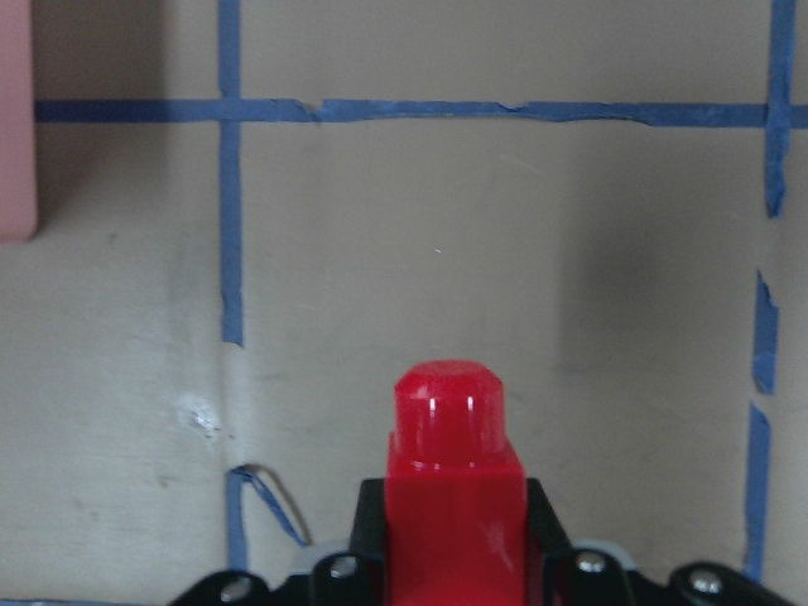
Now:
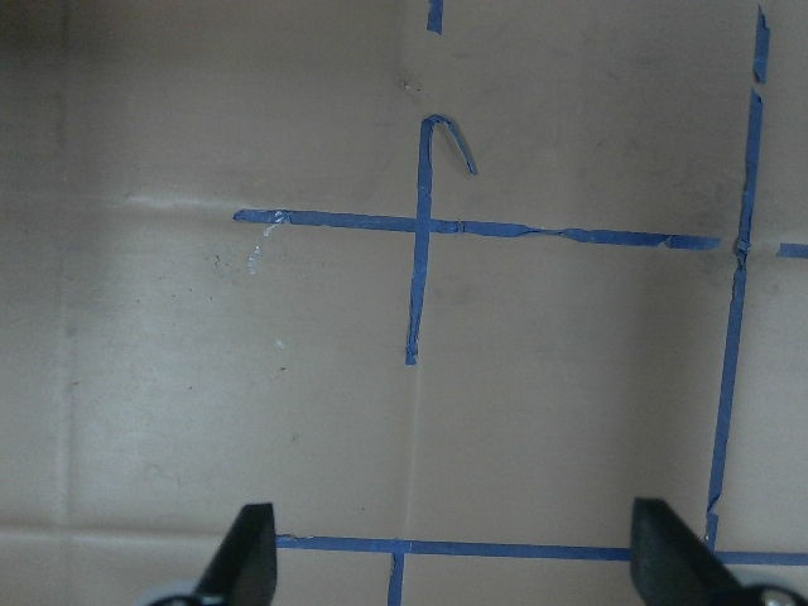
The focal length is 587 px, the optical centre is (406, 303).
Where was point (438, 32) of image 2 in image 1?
[241, 341]
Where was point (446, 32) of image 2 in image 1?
[252, 340]
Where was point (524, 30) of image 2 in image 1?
[371, 332]
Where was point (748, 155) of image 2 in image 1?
[748, 503]
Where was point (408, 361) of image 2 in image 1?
out of view
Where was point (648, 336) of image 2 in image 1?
out of view
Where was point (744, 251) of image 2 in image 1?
out of view
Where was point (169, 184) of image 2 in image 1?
out of view
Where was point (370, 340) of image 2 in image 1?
out of view
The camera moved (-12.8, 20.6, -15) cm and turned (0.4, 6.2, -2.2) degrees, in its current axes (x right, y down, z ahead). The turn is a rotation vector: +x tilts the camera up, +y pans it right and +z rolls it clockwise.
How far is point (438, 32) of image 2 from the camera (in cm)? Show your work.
In image 1: (241, 341)
Lens distortion: small
With the camera's turn undone = (241, 341) rotated by (-0.4, -6.2, 2.2) degrees = (168, 339)
Disparity in y = 339 - 32 = 307 px
Pixels from centre = 339 - 303 = 36 px
Depth = (focal length * move down - pixels from centre * move ahead) / disparity = (587 * 20.6 - 36 * (-15)) / 307 = (12092.2 - (-540)) / 307 = 12632.2 / 307 = 41.1 cm
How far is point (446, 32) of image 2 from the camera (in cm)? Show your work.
In image 1: (252, 340)
Lens distortion: small
With the camera's turn undone = (252, 340) rotated by (-0.4, -6.2, 2.2) degrees = (180, 338)
Disparity in y = 338 - 32 = 306 px
Pixels from centre = 338 - 303 = 35 px
Depth = (focal length * move down - pixels from centre * move ahead) / disparity = (587 * 20.6 - 35 * (-15)) / 306 = (12092.2 - (-525)) / 306 = 12617.2 / 306 = 41.2 cm
